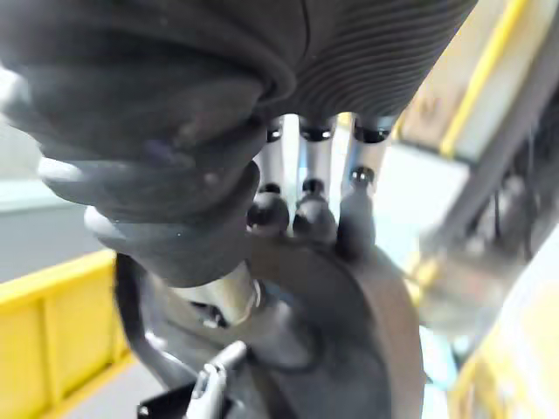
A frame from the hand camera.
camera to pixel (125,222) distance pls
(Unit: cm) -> It's roughly 7.0 centimeters from the lens.
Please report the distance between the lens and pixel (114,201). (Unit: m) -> Close to 0.060 meters.
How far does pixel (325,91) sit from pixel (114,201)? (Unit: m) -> ~0.061 meters
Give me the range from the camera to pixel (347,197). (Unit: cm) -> Roughly 12.8 centimeters from the viewpoint.
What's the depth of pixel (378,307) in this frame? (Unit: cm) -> 11.9 centimeters, roughly.
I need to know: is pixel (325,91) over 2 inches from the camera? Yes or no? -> yes
